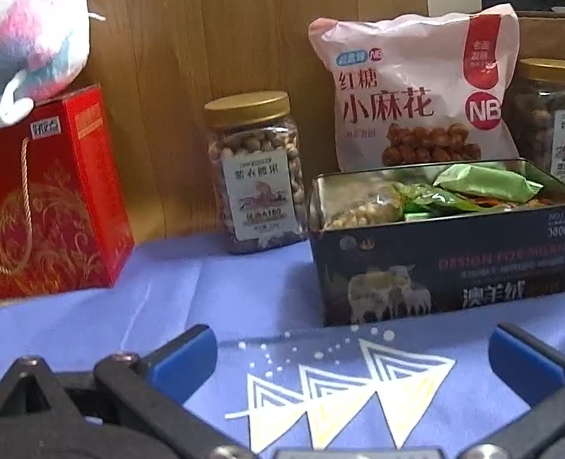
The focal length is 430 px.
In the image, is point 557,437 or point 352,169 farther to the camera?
point 352,169

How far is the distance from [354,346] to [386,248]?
74 mm

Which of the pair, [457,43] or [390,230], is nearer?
[390,230]

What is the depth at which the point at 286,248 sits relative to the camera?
0.450m

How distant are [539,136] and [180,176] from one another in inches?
16.93

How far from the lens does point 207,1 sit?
1.438 ft

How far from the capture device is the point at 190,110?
49.2 centimetres

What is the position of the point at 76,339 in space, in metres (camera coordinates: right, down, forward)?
(-0.186, 0.095, 0.345)

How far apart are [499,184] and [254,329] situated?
23.2 centimetres

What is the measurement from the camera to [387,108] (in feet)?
1.419

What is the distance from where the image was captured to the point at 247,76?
1.576ft

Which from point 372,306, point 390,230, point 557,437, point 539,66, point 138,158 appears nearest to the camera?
point 557,437

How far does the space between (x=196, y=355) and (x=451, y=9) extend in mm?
509

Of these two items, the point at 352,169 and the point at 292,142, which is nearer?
the point at 292,142

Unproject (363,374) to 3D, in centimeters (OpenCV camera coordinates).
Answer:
(5.1, 9.5, 27.1)

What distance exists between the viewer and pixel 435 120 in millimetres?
423

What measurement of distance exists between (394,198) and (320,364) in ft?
0.480

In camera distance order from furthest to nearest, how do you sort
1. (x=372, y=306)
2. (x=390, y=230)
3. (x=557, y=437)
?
(x=372, y=306)
(x=390, y=230)
(x=557, y=437)

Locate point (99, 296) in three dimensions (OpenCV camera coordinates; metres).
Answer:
(-0.187, 0.066, 0.408)

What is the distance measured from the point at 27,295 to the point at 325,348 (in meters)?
0.349

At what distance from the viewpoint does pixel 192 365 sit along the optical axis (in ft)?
0.398

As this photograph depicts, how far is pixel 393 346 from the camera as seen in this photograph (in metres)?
0.287

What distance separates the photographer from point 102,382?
8.6cm
